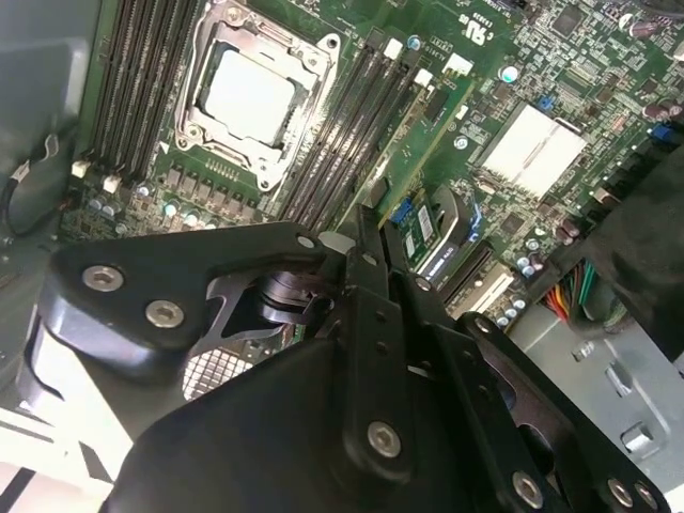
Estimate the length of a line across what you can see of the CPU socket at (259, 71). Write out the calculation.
Physical size ≈ 8.2 cm
Opposite edges: (230, 161), (275, 23)
Size in pixels = √((275 − 230)² + (161 − 23)²) = 145 px
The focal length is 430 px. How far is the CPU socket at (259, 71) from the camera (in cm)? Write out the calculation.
Depth = focal length × physical size ÷ size in pixels = 430 × 8.2 ÷ 145 = 24.3 cm
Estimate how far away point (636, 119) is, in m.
0.239
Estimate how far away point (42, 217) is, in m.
0.267
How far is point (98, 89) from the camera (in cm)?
24.6
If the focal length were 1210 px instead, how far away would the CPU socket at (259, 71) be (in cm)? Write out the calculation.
Depth = focal length × physical size ÷ size in pixels = 1210 × 8.2 ÷ 145 = 68.4 cm
